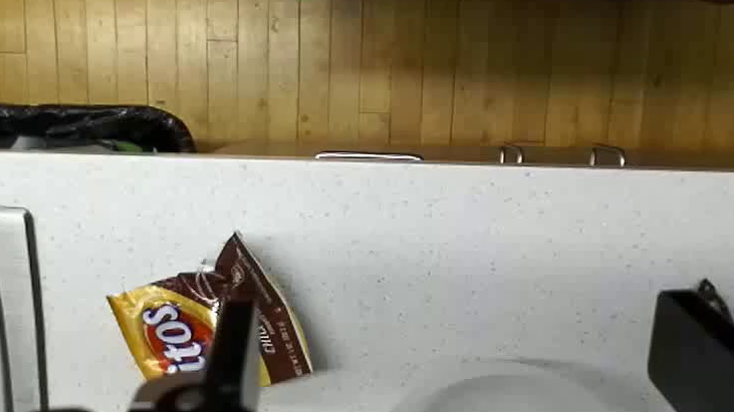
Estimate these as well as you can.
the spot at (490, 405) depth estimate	23 in.
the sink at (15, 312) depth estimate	22 in.
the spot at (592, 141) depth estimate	56 in.
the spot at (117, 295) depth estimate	21 in.
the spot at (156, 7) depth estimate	54 in.
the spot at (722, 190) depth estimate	22 in.
